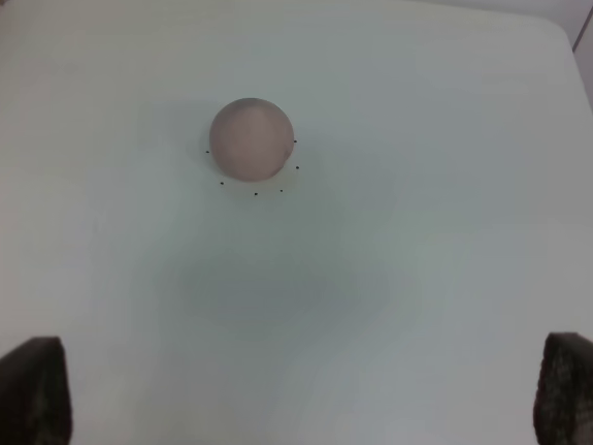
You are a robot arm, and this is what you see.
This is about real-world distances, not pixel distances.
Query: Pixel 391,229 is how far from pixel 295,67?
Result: Approx. 21.4 cm.
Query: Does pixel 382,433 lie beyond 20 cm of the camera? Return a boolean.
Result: True
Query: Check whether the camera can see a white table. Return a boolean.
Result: True
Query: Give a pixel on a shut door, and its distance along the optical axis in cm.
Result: No shut door in view.
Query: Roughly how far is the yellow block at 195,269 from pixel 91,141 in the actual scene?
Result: Not found.
